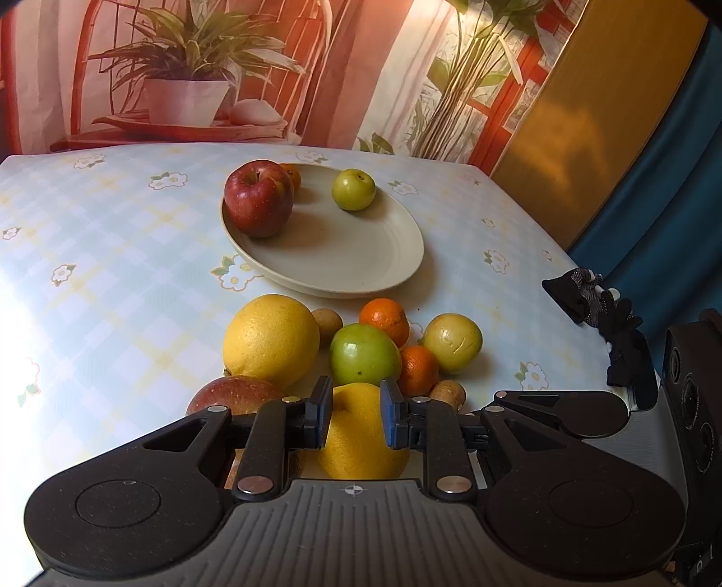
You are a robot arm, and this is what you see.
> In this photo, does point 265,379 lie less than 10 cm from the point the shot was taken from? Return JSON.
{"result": false}
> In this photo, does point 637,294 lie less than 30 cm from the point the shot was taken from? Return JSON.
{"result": false}
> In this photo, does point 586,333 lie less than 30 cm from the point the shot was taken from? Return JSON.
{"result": false}
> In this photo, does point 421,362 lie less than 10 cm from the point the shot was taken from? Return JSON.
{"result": false}
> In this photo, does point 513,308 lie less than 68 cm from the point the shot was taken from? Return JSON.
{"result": true}
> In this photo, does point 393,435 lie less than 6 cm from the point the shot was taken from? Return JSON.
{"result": false}
